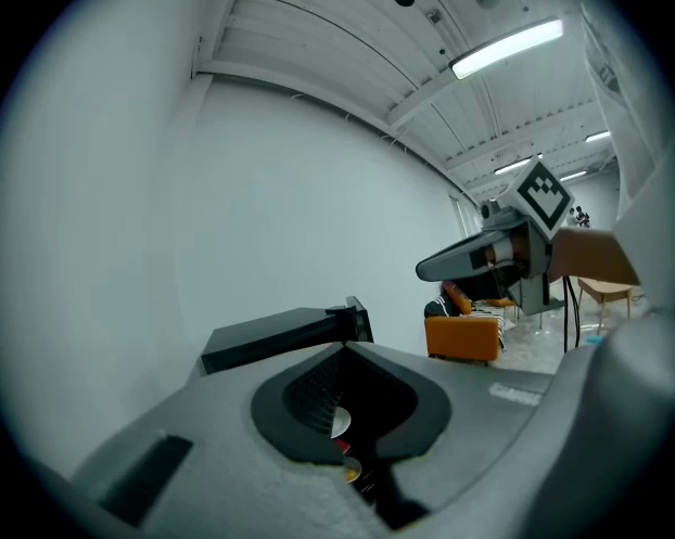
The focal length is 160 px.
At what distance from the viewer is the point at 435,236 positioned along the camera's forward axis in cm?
194.3

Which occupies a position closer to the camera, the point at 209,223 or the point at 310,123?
the point at 209,223

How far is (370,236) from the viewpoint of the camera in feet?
3.944

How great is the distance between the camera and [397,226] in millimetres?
1443

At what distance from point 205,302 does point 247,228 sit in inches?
15.24

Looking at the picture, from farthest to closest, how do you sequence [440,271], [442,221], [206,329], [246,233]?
1. [442,221]
2. [246,233]
3. [206,329]
4. [440,271]

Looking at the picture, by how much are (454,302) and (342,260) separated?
159.8cm

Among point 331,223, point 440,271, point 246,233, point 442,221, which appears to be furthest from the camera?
point 442,221

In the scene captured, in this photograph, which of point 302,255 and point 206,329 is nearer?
point 206,329

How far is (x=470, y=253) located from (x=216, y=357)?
45.0 centimetres

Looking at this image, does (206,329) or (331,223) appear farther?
(331,223)

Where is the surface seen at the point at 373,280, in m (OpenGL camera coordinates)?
(0.260, -0.078, -1.155)

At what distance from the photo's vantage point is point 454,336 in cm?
127.8

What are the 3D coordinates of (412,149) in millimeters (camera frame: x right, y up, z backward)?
(1091, 1733, -1914)

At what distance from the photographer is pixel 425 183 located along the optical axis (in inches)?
83.40

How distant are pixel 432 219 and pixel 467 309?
1.230 meters

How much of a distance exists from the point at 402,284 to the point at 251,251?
116.4cm

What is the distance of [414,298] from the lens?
4.686 feet

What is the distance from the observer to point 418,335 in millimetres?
1407

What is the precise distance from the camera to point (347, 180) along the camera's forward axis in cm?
116.5

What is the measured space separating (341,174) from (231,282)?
1.051 meters

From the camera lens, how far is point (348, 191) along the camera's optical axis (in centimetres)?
115.4

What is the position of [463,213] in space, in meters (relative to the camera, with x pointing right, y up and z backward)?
(3.476, 1.533, -3.714)
